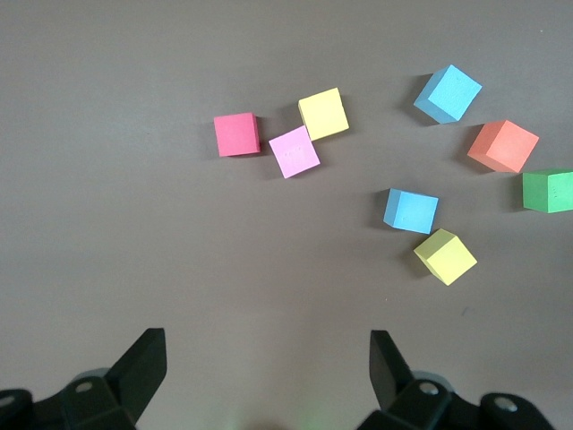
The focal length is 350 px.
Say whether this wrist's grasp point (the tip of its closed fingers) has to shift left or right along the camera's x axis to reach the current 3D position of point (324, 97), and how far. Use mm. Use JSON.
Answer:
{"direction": "right", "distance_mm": 63}

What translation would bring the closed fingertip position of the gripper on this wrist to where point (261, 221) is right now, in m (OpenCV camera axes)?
(-0.038, -0.057, 0.449)

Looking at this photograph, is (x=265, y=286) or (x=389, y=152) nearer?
(x=389, y=152)

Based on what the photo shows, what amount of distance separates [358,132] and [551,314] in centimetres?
50.5

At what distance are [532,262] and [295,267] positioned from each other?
43.6 centimetres

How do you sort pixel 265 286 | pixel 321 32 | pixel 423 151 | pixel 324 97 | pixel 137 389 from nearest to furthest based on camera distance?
pixel 137 389, pixel 324 97, pixel 321 32, pixel 423 151, pixel 265 286

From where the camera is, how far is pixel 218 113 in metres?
0.579

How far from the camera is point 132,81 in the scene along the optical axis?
0.569 meters

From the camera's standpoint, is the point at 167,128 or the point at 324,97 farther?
the point at 167,128

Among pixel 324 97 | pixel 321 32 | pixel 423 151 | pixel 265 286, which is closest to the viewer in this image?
pixel 324 97

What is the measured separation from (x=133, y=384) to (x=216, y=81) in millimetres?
535

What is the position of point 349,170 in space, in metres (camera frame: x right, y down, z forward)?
(0.104, -0.083, 0.599)

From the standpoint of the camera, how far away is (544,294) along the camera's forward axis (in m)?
0.643

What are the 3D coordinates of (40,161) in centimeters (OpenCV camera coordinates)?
(-42.7, -9.8, 59.1)

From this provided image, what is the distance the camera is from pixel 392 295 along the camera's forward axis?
642 millimetres

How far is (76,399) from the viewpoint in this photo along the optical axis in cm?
9.8

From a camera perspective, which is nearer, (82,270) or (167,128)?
(167,128)

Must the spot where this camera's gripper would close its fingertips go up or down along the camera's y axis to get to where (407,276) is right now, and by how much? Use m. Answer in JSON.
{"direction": "down", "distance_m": 0.043}

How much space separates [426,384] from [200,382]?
26.11 inches

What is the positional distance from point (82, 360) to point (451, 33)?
0.881m

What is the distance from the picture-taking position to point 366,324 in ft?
2.140

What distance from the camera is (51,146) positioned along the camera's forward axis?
587mm

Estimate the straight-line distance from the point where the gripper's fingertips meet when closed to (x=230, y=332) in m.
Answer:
0.521

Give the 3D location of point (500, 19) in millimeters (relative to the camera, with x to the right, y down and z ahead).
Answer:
(340, -322, 556)

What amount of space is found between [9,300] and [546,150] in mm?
1002

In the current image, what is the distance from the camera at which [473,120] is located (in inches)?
23.04

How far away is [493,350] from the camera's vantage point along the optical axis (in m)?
0.664
